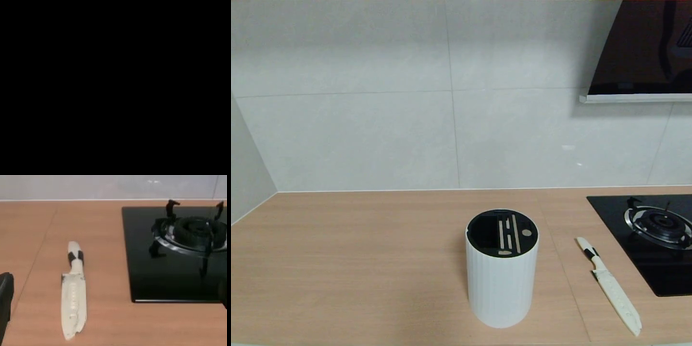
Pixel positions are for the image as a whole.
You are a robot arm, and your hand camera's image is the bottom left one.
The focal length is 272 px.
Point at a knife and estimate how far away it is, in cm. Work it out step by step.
Position in the image: (72, 291)
Edge pixels: (61, 291), (86, 291)
Span in the image = 86 - 61 = 25 px
Actual span ≈ 4.1 cm
Distance from the camera = focal length × actual span / span in the image = 272 × 4.1 / 25 = 44.6 cm
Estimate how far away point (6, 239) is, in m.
0.585
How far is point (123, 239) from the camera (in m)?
0.578
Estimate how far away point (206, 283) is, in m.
0.458
